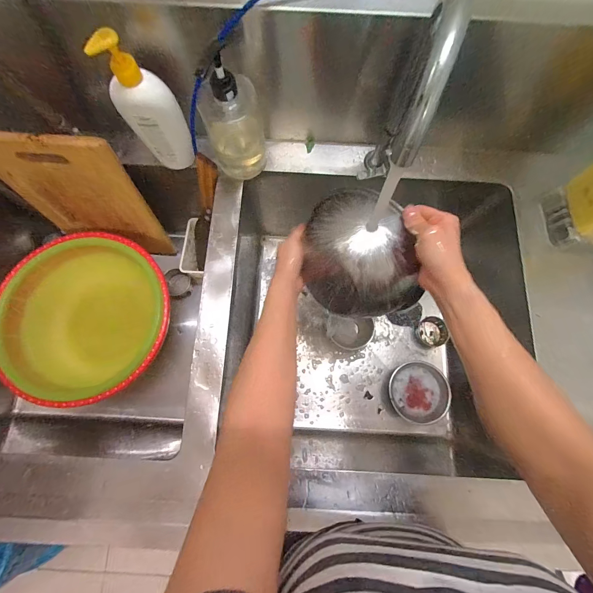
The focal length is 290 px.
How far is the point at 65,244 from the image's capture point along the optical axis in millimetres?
715

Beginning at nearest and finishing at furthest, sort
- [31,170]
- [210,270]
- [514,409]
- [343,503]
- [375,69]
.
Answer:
[514,409]
[343,503]
[210,270]
[31,170]
[375,69]

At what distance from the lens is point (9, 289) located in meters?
0.629

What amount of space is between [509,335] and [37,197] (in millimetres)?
884

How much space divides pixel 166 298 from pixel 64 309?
0.280 m

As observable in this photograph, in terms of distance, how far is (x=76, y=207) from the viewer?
65.0 cm

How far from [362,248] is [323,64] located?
0.557 m

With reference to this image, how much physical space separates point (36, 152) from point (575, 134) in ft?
3.067

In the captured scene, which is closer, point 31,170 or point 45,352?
point 31,170

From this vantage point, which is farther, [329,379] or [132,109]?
[329,379]

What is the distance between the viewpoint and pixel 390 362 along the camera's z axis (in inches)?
28.79

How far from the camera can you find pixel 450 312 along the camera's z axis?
33.8cm

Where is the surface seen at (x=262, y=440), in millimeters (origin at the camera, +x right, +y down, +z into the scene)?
(-32, 136, 279)

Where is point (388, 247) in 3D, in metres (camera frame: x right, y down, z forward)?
(0.118, -0.063, 0.376)

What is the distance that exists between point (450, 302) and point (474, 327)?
3.6 cm

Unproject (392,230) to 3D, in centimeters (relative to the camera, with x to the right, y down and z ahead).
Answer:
(12.5, -8.6, 38.3)

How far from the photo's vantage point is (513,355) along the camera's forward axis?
302mm

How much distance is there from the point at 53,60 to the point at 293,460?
2.828ft

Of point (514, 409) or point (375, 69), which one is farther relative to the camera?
point (375, 69)

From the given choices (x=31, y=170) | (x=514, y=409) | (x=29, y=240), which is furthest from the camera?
(x=29, y=240)

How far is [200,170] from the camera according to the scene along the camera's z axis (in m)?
0.537

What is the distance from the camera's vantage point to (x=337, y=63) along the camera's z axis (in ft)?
2.179

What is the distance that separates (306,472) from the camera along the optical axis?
425 mm
